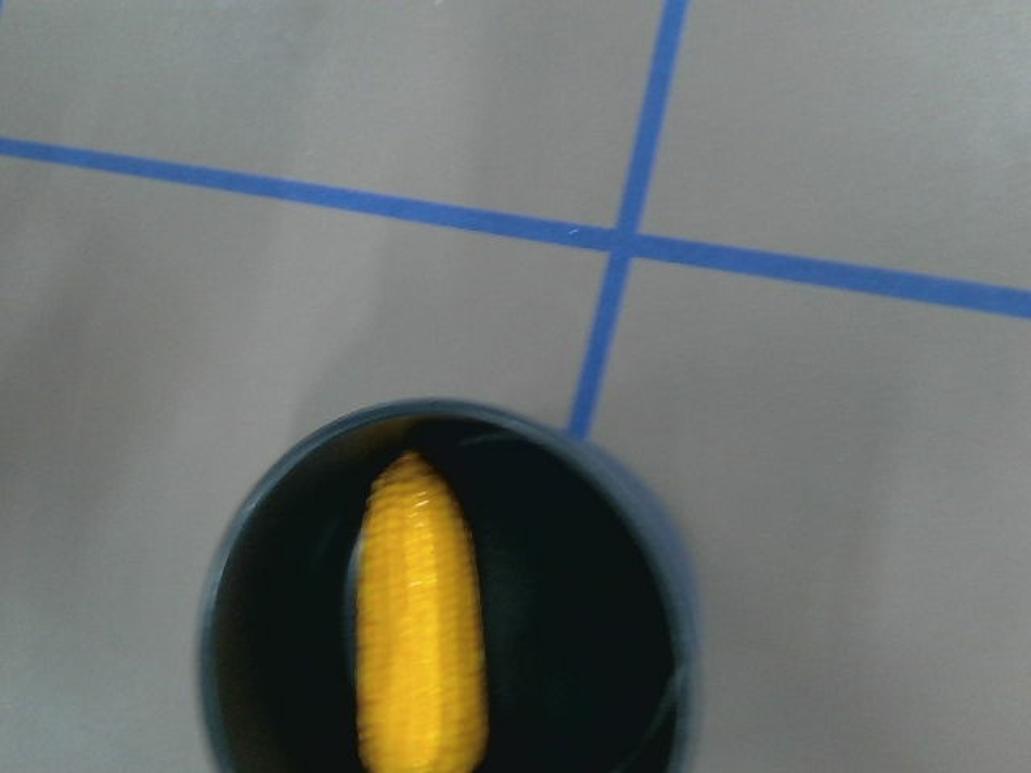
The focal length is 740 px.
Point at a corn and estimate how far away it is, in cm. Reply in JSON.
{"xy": [421, 628], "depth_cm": 29.5}
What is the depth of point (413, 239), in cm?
34.7
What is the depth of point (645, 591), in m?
0.302
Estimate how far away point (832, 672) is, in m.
0.282
